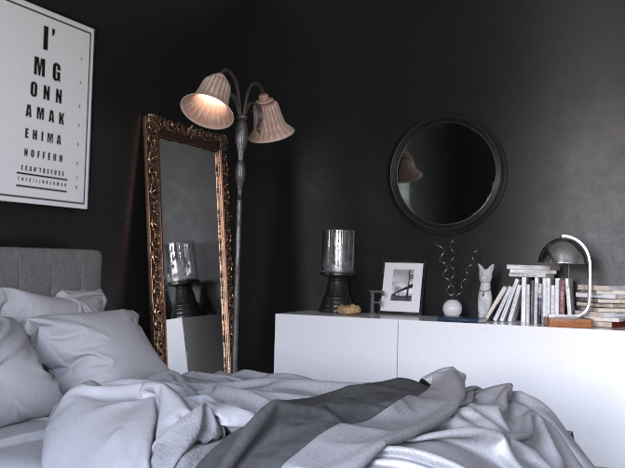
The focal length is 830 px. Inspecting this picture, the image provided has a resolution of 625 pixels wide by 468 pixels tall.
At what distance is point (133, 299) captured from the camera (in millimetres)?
5323

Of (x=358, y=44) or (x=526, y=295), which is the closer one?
(x=526, y=295)

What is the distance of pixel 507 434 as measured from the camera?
3.01 meters

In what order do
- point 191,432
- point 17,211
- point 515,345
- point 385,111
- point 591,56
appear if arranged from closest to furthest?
point 191,432 < point 17,211 < point 515,345 < point 591,56 < point 385,111

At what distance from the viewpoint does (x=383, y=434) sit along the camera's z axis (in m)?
2.68

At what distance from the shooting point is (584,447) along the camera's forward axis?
502 cm

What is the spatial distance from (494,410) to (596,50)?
11.2 ft

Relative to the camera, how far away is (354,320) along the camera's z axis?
569cm

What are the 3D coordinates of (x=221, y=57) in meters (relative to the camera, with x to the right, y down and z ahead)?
(-0.68, -1.33, 6.25)

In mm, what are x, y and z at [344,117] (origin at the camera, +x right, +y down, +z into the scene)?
(251, -918, 6493)

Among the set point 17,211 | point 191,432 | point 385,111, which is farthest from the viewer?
point 385,111

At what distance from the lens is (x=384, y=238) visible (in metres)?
6.32

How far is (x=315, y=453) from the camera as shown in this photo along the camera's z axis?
2.45 metres

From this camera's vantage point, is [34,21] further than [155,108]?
No

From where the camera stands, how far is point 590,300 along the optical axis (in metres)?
5.19

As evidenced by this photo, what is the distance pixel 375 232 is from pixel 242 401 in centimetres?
326

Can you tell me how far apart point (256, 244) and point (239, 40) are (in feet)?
5.34

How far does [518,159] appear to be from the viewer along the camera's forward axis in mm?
5911

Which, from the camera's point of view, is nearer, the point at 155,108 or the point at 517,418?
the point at 517,418

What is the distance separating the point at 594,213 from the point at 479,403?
8.52ft

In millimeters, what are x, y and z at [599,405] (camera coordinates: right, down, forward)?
(1764, 1055, 4991)

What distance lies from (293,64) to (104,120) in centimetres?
210

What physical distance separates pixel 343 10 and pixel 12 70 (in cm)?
300
